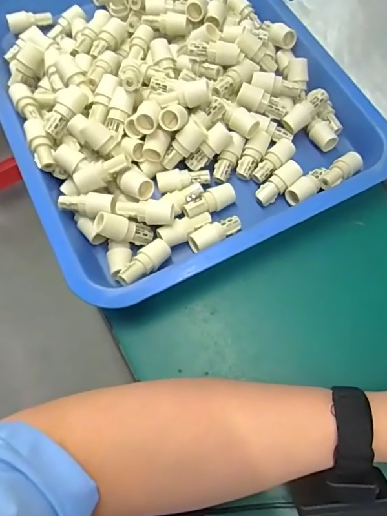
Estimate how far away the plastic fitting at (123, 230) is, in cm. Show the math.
Opposite edges: (93, 221), (153, 238)
Physical size: about 5.7 cm
Size in the image = sqrt((153 - 93)^2 + (238 - 221)^2) = 62 px
Focal length: about 410 px
Distance from the camera = focal length * physical size / size in the image = 410 * 5.7 / 62 = 37.7 cm
